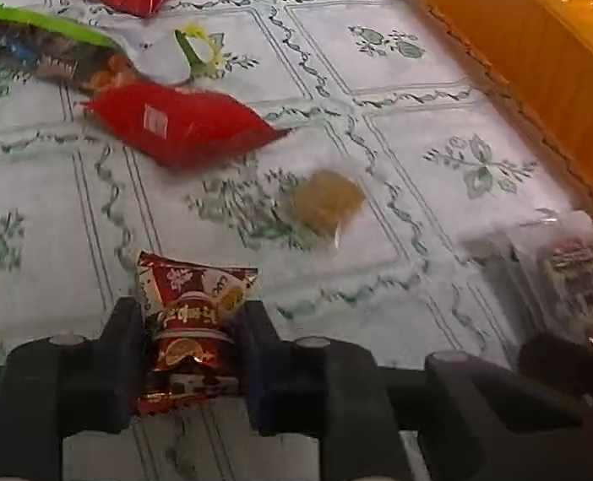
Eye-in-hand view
| shallower of the tray located at (x=590, y=83) and the small red-brown snack packet located at (x=194, y=328) | small red-brown snack packet |
| the green-edged wrapper located at (x=7, y=41) depth estimate (millimeters) | 218 |
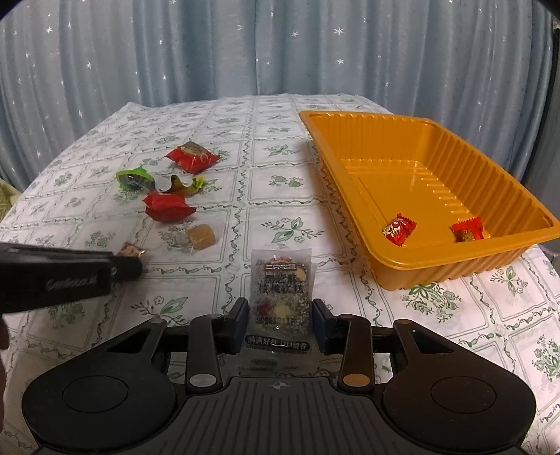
| shallower of the point at (x=299, y=218) and the orange tray located at (x=490, y=250) | orange tray located at (x=490, y=250) |
| the point at (x=309, y=362) depth estimate (millimeters) | 130 |
